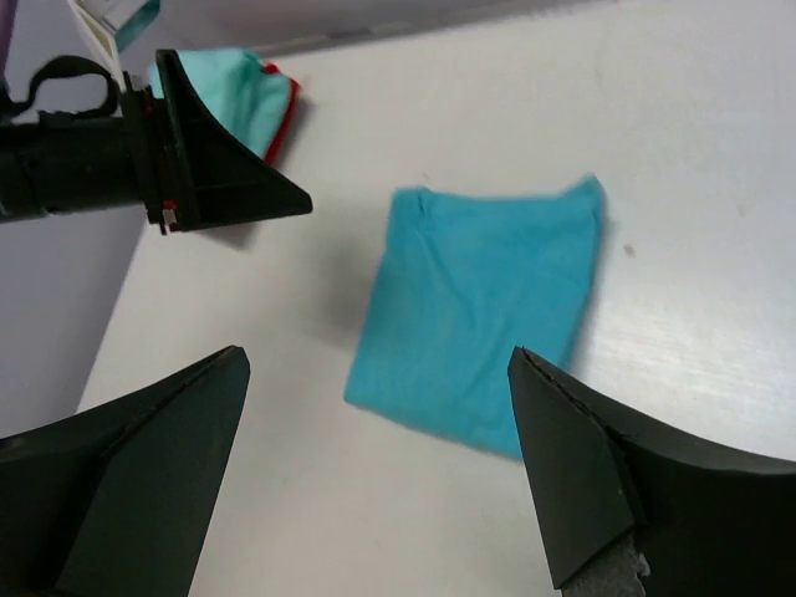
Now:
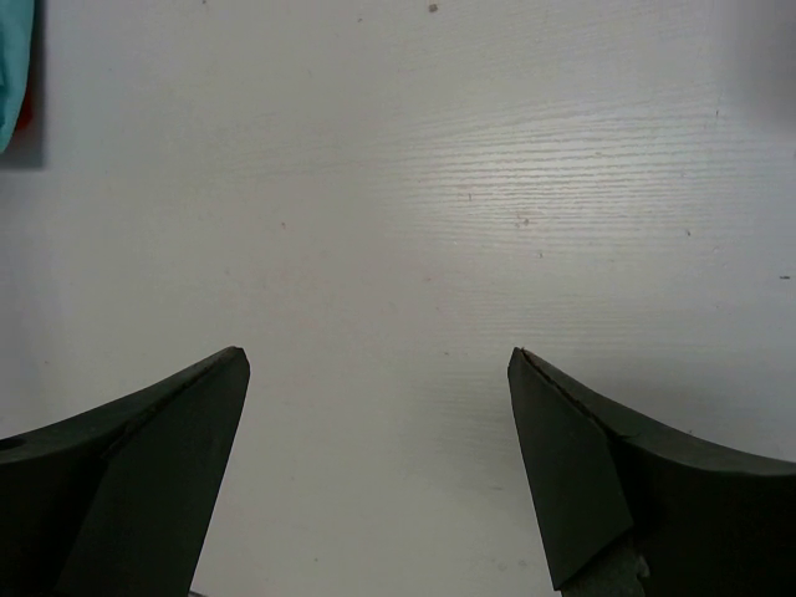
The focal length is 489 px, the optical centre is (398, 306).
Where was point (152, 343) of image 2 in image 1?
[276, 434]
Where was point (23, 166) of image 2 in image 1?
[231, 245]
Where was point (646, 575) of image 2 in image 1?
on the gripper
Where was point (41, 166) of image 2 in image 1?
[242, 247]
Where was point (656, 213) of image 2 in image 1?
out of view
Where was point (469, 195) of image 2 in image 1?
hidden
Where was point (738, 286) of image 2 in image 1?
out of view
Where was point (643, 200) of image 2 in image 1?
out of view
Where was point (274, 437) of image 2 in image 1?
[354, 572]
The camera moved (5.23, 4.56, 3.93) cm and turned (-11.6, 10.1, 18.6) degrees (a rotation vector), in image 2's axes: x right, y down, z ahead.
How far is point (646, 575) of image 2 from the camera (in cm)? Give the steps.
Match in image 1: it moves with the camera, so can't triangulate
Depth: about 7.2 cm
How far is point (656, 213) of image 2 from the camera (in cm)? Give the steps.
Match in image 1: out of view, so can't triangulate
Depth: about 27.7 cm
